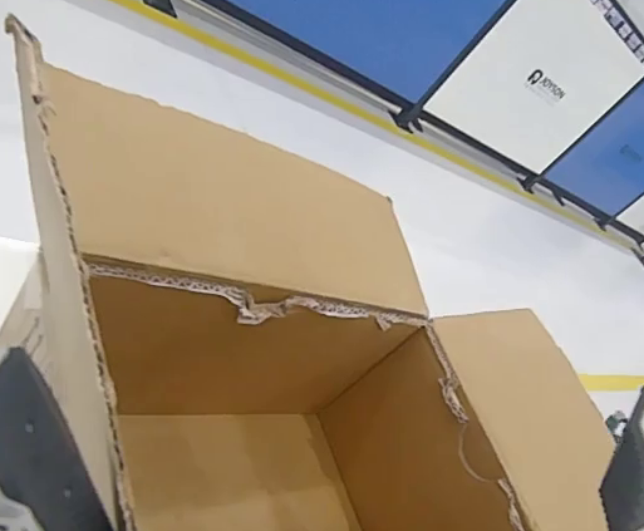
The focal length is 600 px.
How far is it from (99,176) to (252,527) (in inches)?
10.67

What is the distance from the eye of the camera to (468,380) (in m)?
0.442

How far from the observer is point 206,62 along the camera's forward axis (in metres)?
2.399

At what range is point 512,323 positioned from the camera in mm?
527

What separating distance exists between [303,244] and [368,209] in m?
0.103

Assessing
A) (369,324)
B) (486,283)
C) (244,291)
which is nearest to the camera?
(244,291)

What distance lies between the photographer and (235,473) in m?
0.455

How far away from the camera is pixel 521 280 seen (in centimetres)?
311.5

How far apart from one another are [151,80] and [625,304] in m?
3.474

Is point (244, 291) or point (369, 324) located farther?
point (369, 324)

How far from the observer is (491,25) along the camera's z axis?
10.261 feet

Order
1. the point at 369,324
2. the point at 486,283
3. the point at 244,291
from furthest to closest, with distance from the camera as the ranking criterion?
the point at 486,283 → the point at 369,324 → the point at 244,291

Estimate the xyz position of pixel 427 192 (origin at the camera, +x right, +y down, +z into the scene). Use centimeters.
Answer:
(52.8, -35.5, 306.2)

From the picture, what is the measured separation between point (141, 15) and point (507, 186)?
8.366 feet

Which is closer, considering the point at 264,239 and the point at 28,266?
the point at 264,239

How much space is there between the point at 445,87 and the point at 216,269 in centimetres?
320.2

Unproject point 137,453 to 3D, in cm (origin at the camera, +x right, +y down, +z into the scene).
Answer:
(-13.3, 13.5, 41.9)

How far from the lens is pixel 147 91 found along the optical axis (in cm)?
201.5

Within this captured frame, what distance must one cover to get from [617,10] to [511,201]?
1154mm

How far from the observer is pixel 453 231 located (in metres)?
2.951

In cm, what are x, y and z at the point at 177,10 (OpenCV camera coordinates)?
(-56.7, -99.3, 252.9)

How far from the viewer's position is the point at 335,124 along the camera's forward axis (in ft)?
9.372
